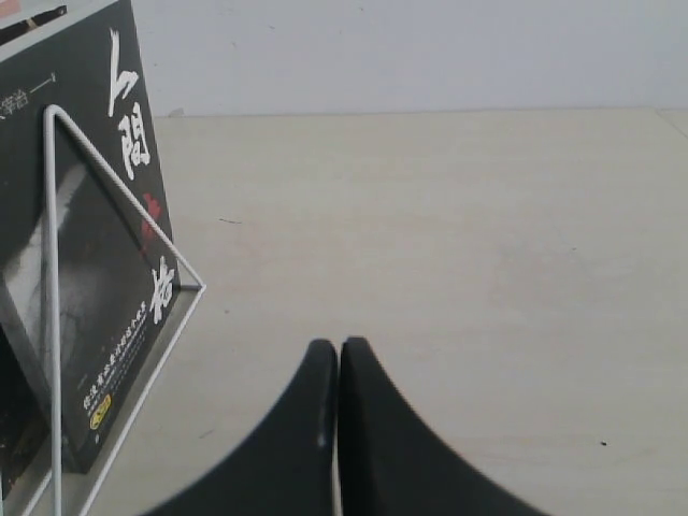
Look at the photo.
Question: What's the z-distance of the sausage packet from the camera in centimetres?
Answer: I can't tell, because I don't see any sausage packet.

Question: Next: the surface at (x=600, y=364) or the outer black book, which is closer to the camera?
Answer: The outer black book, I think.

Question: Looking at this photo, what's the depth of the surface at (x=271, y=108) in centimetres?
Answer: Estimated at 67.6cm.

Question: The surface at (x=42, y=239) and the surface at (x=509, y=325): which one is nearer to the camera?
Answer: The surface at (x=42, y=239) is the nearer one.

